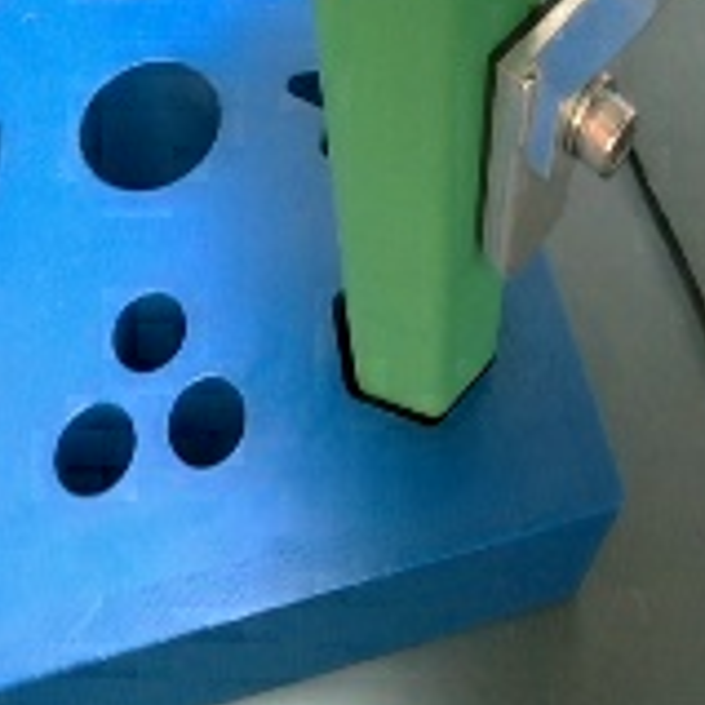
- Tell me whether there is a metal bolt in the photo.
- Yes, a metal bolt is visible near the upper right.
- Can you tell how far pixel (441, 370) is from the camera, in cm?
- About 16.4 cm.
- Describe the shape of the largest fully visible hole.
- Round, like a circle.
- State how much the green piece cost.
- Can't tell from the photo.
